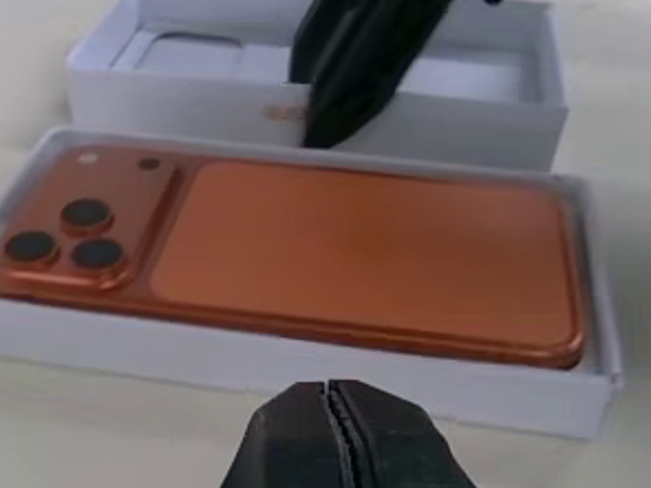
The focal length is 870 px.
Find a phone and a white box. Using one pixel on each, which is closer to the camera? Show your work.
Phone: at (248, 217), depth ≈ 24.4 cm
White box: at (188, 54), depth ≈ 37.8 cm
Depths: 24.4 < 37.8
Closer to the camera: phone
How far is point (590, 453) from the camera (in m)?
0.218
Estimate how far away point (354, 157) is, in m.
0.270
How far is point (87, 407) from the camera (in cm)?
23.2
